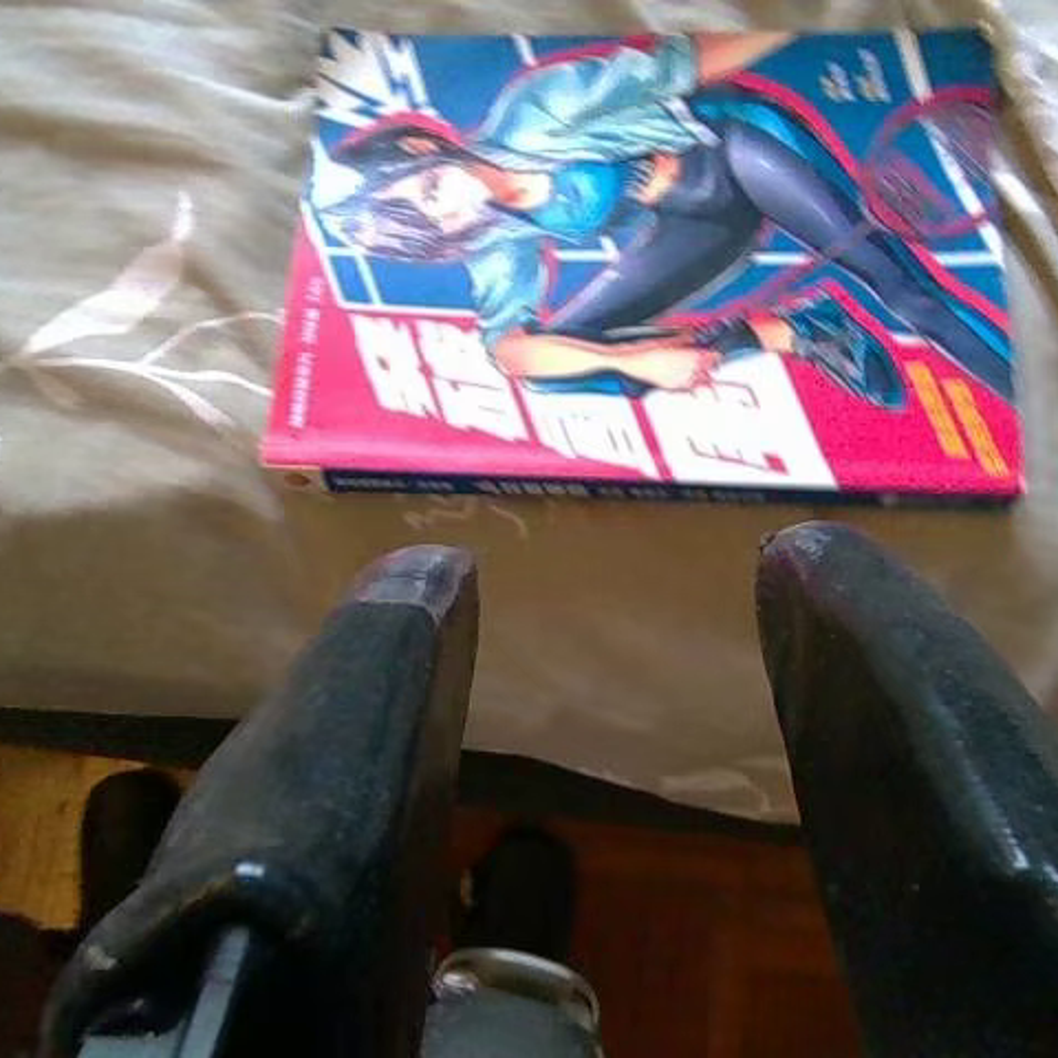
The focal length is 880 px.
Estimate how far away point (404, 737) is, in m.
0.06
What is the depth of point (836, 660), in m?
0.08
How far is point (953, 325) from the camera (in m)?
0.24
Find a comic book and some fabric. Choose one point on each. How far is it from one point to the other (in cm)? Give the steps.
Comic book: at (691, 265), depth ≈ 24.4 cm
Fabric: at (84, 545), depth ≈ 26.7 cm
Offset in the image plane ≈ 19.7 cm
Depth offset = 26.7 - 24.4 = 2.3 cm
Straight-line distance = √(offset in the image plane² + depth offset²) = √(19.7² + 2.3²) = 19.8 cm
